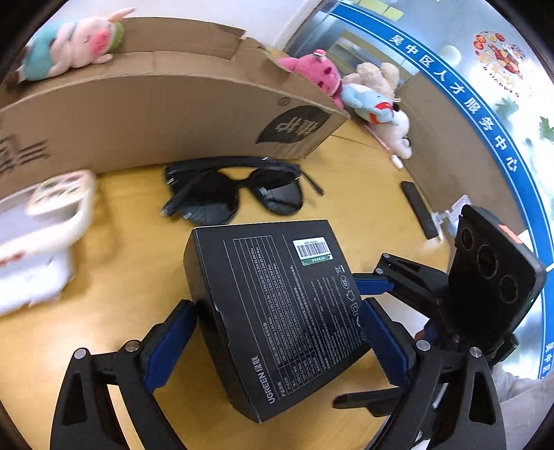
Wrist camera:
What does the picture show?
A black gripper is reaching around a black box on a wooden-looking table, with sunglasses, a cardboard box and plush toys nearby.
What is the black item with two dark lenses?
It is a pair of sunglasses.
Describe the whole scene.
A robot-style gripper with black jaws is positioned at a black printed box on a yellowish tabletop. Sunglasses, a brown cardboard box, a white plastic item and colorful plush toys are around it. Behind the table is a blue banner with white Chinese characters.
Please determine whether the cardboard carton at [173, 114] is closer to the camera than the slim black bar at [419, 211]. (yes/no)
Yes.
